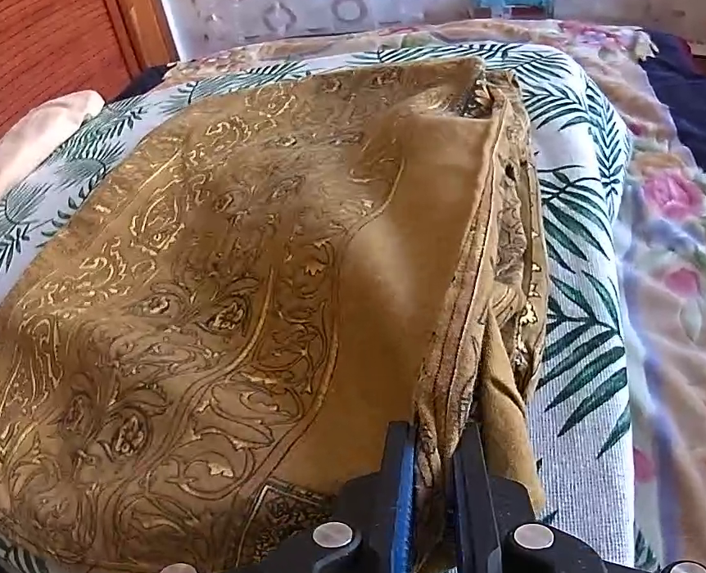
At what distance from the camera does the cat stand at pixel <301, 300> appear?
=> I don't see any cat stand in this image.
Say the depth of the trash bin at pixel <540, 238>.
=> No trash bin in view, so I can't say.
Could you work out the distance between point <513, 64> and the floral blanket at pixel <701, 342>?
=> 13.5 in
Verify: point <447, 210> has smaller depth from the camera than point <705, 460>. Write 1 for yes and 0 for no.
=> 1
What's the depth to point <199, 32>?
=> 85.5 in
